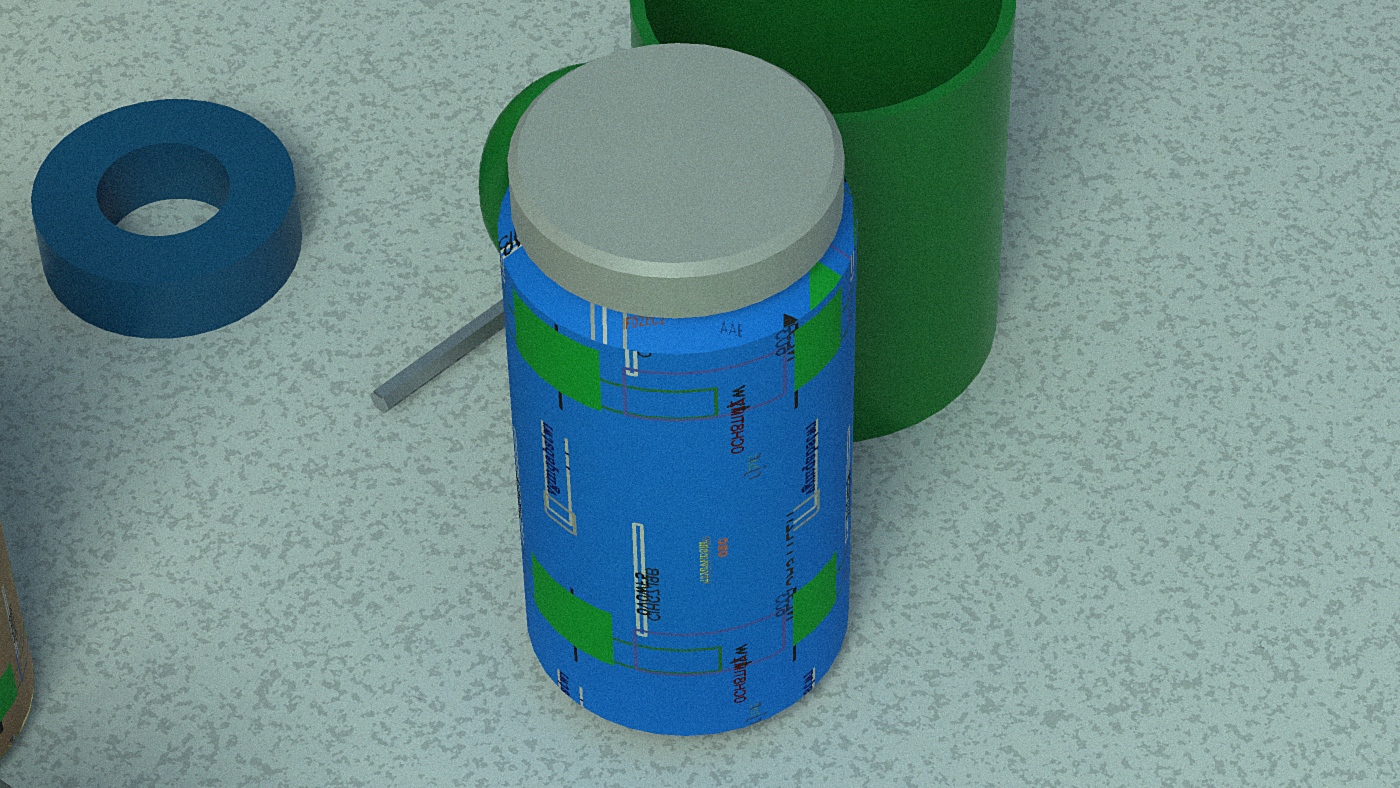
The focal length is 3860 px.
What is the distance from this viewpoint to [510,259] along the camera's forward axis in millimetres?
757

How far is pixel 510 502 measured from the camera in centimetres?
88.2

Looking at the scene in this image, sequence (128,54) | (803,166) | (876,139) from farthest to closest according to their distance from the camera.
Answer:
(128,54) → (876,139) → (803,166)

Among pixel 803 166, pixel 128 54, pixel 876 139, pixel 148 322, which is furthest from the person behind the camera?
pixel 128 54

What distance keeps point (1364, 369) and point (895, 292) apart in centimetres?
12.3

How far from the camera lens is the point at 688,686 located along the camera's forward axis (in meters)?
0.816

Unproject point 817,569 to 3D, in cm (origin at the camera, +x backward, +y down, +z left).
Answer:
(-80.9, 3.7, -2.5)

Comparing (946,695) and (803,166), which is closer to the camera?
(803,166)

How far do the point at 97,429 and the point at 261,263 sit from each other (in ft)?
0.185

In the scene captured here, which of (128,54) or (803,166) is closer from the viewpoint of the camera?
(803,166)

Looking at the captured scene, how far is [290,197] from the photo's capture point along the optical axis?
0.924 meters

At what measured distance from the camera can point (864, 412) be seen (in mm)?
886

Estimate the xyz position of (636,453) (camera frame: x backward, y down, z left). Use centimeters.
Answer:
(-76.3, 1.2, 1.3)

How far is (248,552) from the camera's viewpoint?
34.38 inches

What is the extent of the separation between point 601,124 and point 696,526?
0.085 metres

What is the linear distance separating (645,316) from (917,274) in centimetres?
13.6

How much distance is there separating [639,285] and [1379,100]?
0.996 feet

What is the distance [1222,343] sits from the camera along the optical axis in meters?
0.913

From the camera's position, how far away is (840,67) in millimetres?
916

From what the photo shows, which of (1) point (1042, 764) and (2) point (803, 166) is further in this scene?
(1) point (1042, 764)

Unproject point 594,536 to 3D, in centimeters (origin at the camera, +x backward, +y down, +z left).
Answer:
(-78.7, 2.9, 2.2)

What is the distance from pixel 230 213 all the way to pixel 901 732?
0.695ft

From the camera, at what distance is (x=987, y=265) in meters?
0.883
